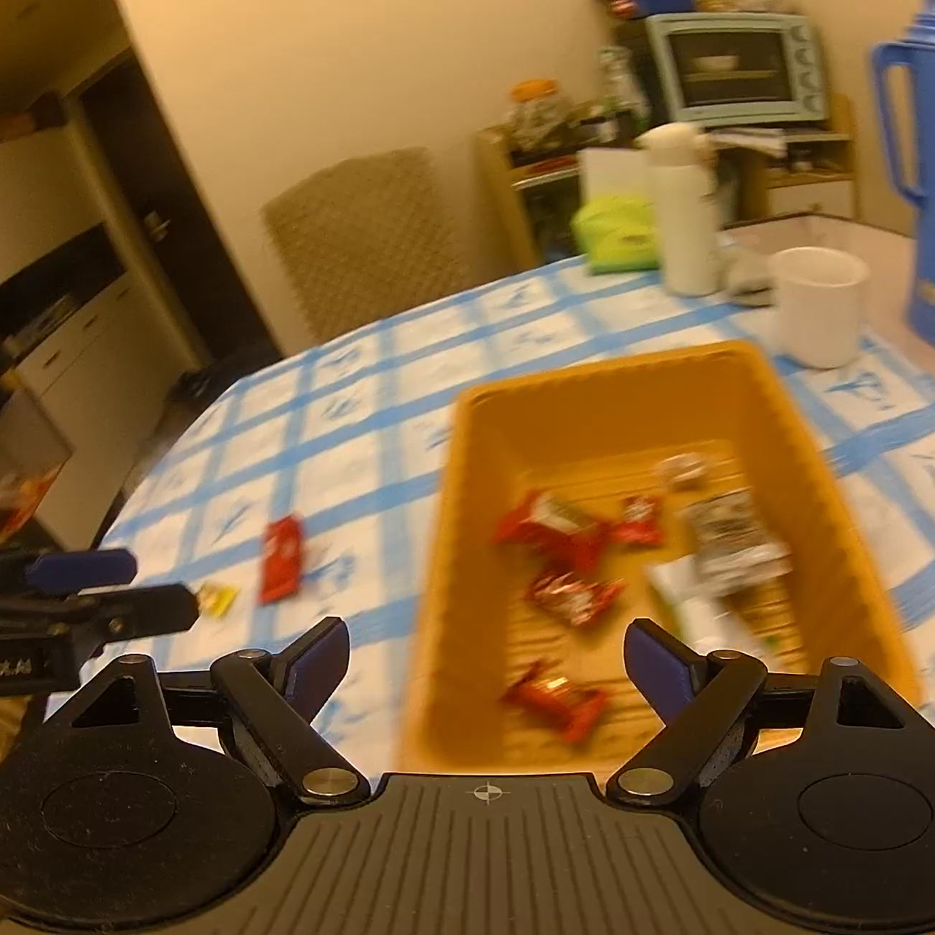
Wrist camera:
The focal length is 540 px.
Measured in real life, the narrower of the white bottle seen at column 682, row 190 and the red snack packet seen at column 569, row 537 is the red snack packet.
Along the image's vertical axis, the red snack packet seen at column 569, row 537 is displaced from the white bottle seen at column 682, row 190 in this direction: down.
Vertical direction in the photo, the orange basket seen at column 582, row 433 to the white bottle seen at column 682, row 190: up.
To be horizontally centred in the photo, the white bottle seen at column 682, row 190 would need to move left.
